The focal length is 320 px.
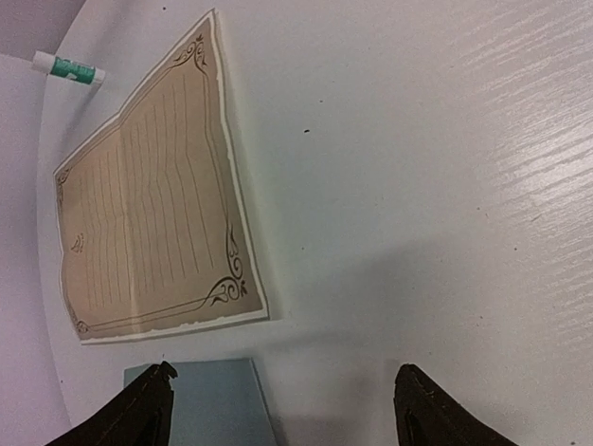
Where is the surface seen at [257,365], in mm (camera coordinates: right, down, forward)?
(-18, 68, 144)

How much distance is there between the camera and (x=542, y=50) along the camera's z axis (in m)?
0.08

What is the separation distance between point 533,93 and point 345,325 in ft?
0.36

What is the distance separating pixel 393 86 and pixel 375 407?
124mm

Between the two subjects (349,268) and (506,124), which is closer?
(506,124)

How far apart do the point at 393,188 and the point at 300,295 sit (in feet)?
0.19

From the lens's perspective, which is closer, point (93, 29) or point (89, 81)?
point (89, 81)

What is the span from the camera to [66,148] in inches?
12.89

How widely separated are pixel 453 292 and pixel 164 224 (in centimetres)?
16.3

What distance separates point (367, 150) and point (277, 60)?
0.223 ft

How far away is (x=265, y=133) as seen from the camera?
14.5cm

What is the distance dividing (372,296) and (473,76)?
0.291 feet

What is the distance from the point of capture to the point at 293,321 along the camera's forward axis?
0.13 m

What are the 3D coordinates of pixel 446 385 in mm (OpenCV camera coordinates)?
(54, 58, 97)

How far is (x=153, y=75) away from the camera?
0.685 ft

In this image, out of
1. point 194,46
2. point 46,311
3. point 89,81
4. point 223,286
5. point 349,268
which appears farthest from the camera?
point 46,311

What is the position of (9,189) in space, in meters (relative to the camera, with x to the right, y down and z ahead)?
(-0.499, -0.057, 0.406)

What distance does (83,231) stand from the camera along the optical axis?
0.893ft

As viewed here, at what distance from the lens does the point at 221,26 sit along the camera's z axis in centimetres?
17.0

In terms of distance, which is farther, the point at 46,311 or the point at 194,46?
the point at 46,311

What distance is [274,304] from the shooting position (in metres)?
0.14

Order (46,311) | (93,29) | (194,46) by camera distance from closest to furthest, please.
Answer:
1. (194,46)
2. (93,29)
3. (46,311)

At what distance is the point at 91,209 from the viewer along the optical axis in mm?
262
